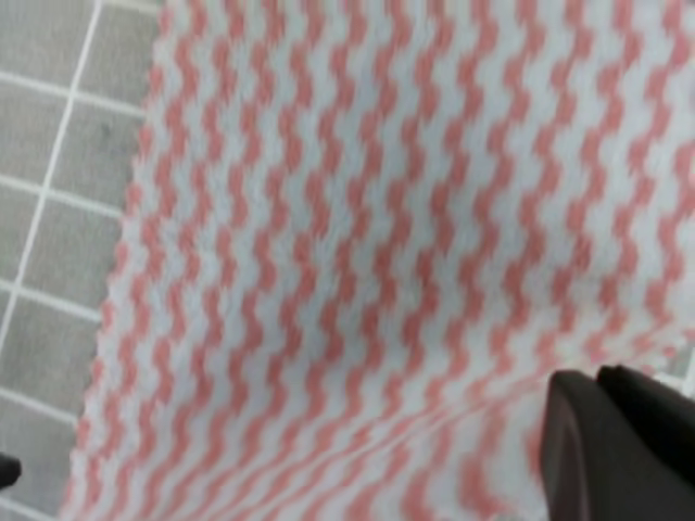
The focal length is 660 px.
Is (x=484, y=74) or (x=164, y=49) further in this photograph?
(x=164, y=49)

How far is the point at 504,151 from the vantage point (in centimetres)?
22.2

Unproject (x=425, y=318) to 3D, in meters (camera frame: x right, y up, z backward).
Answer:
(0.031, -0.013, -0.225)

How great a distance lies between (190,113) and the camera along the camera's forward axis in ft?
0.81

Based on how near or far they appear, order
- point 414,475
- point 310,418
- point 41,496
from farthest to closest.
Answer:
point 41,496 > point 310,418 > point 414,475

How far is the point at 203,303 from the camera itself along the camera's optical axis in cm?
24.3

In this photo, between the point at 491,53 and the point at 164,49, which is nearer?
the point at 491,53

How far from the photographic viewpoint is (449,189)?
22.5 centimetres

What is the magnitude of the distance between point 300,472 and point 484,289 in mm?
88

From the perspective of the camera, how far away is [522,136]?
22.1 cm

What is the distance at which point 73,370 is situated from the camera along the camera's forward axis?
253 millimetres

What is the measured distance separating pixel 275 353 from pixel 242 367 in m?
0.01

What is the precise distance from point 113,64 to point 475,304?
16.4cm

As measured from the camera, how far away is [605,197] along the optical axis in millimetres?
215

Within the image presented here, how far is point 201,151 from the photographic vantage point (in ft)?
0.80

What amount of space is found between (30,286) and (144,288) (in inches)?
1.89

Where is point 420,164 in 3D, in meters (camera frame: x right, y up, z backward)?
(0.029, 0.040, -0.228)

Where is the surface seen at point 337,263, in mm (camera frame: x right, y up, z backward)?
(1, 6, -233)

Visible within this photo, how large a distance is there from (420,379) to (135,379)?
4.18 inches

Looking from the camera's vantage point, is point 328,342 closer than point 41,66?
Yes

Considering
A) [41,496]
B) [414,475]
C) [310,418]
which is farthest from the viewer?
[41,496]

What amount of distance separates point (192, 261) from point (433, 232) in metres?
0.09

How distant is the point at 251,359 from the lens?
238mm
